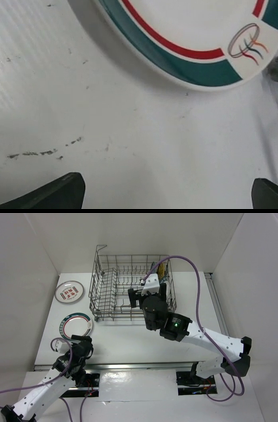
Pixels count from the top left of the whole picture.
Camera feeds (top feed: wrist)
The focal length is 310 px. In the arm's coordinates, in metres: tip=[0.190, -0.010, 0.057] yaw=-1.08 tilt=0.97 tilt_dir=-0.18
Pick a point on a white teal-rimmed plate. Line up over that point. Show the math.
White teal-rimmed plate: at (186, 1)
Where the gripper would land: (106, 162)
Error right in the image ≈ 0.065 m
Error up in the image ≈ 0.103 m
Image right, in the arm's axes = (cos(yaw), sin(yaw)) = (cos(-1.08), sin(-1.08)) = (0.471, -0.882)
Image up, in the arm's axes = (-sin(yaw), cos(yaw)) = (0.882, 0.471)
Move = error right × image right + error up × image up = 0.065 × (0.471, -0.882) + 0.103 × (0.882, 0.471) = (0.121, -0.009) m
Goal = tip + move = (0.190, -0.010) + (0.121, -0.009) = (0.311, -0.019) m
Length of the move = √(0.121² + (-0.009)²) = 0.121 m
Already lined up (within 0.02 m)? 0.121 ≥ 0.02, so no
